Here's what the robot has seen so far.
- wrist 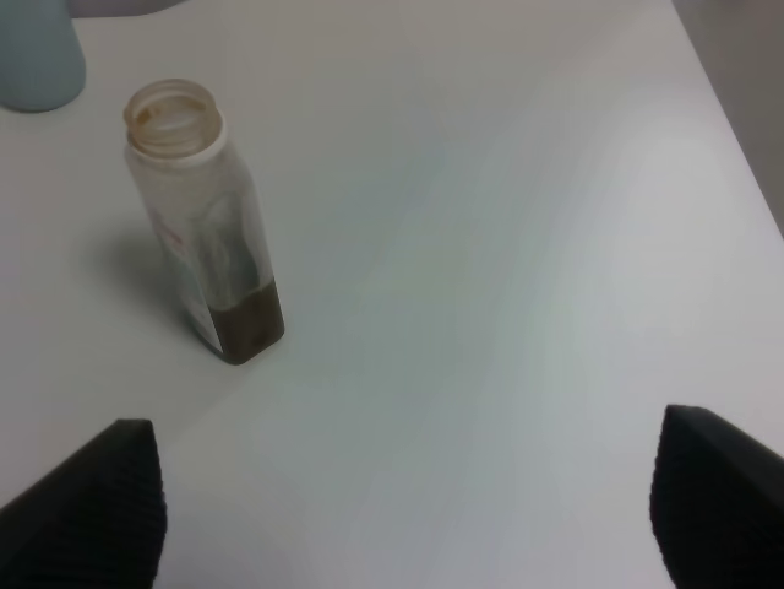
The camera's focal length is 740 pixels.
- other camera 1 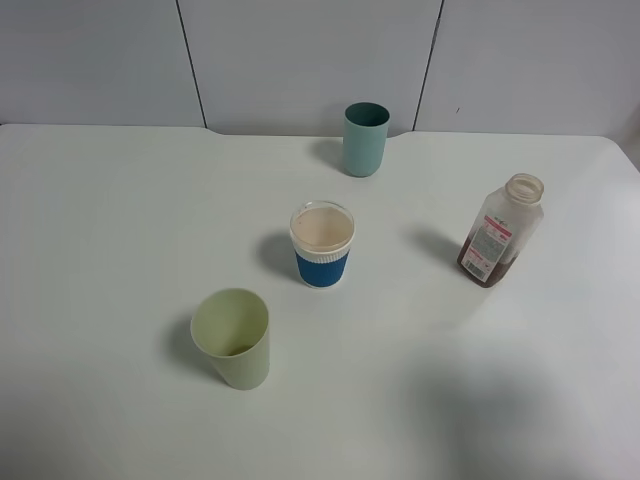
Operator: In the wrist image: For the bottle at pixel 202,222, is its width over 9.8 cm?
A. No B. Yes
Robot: A
